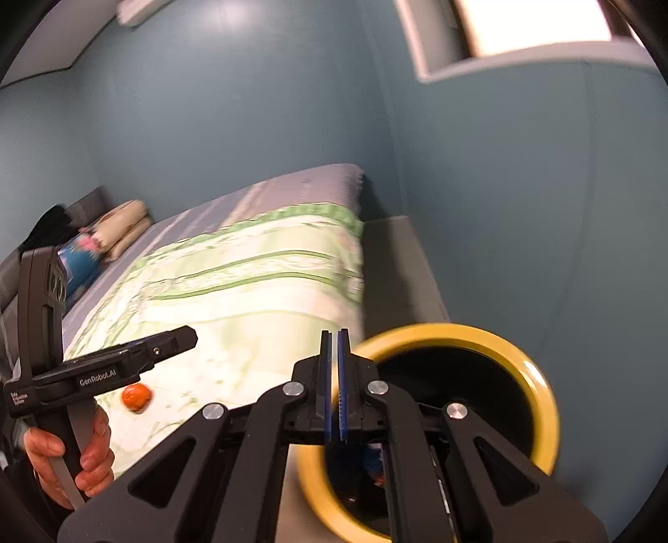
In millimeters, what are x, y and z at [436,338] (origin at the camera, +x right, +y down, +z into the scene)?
(125, 81, 287)

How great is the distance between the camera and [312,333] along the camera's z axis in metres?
0.386

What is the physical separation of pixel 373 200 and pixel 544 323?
1.514 metres

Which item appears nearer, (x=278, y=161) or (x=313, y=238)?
(x=313, y=238)

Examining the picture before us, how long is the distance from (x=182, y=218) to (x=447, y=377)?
1838mm

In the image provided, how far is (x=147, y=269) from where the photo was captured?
0.836 metres

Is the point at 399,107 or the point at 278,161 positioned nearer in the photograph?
the point at 399,107

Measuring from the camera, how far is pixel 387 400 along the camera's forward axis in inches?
2.96

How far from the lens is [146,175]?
1604 mm

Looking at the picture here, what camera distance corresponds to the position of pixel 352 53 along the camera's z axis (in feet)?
3.660

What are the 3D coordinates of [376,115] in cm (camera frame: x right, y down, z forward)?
(26.4, -95.4, 135.3)

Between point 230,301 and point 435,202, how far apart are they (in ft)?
2.567

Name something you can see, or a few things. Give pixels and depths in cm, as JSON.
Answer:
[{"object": "grey floor strip", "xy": [397, 267], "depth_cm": 131.4}]

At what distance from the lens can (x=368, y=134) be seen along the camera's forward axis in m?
1.428

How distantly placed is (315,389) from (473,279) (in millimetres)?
658

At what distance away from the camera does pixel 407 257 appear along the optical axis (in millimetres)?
1359

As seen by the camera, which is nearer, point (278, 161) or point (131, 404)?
point (131, 404)

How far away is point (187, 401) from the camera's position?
313mm
